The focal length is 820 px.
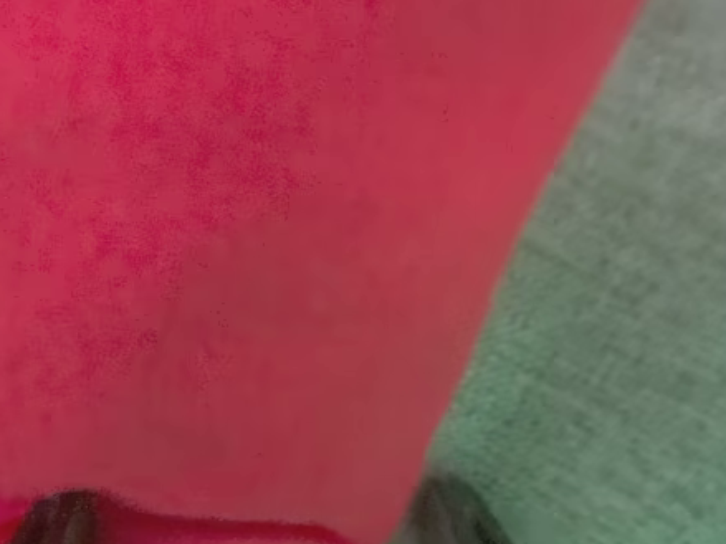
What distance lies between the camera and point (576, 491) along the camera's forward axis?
0.285 feet

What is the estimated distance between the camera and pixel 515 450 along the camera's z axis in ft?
0.29

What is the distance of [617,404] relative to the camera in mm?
86

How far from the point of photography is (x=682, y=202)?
8.3 centimetres

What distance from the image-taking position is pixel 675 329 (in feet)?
0.28

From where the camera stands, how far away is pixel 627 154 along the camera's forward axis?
0.274ft

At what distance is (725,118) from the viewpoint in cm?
8.2
